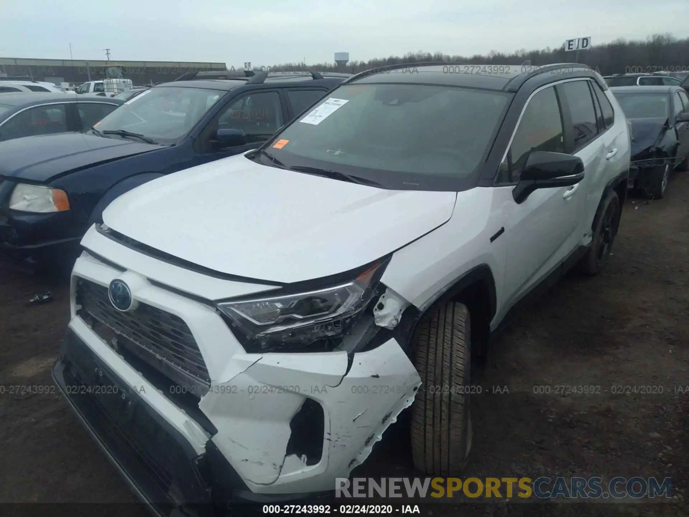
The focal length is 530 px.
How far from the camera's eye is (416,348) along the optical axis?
2.25m

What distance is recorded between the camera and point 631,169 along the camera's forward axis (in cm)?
740

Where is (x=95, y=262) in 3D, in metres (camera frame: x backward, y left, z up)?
(-2.27, 1.07, -0.02)

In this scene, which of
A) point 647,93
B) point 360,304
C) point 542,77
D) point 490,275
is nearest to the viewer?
point 360,304

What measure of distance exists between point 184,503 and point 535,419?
1.93 meters

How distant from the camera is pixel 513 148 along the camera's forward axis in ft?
9.19

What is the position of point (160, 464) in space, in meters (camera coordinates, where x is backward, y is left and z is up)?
(-1.88, 0.65, -0.73)

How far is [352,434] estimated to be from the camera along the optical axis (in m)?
1.83

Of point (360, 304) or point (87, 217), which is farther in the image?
point (87, 217)

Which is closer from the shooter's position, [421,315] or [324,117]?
[421,315]

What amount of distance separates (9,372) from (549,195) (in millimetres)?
3422

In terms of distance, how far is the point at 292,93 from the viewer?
5.49 m

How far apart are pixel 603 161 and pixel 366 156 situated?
2148 mm

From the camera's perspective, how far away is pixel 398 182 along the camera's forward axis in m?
2.60

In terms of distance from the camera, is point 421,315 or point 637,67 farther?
point 637,67

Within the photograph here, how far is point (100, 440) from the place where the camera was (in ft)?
7.06

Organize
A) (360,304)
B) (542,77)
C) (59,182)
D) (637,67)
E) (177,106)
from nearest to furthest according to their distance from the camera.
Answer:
(360,304) < (542,77) < (59,182) < (177,106) < (637,67)

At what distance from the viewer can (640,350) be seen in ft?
11.8

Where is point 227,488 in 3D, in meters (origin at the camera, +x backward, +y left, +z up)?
(-1.77, 0.39, -0.76)

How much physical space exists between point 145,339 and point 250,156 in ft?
5.20

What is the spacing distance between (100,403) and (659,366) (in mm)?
3258

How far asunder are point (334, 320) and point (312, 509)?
2.49 feet

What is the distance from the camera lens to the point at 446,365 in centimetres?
224
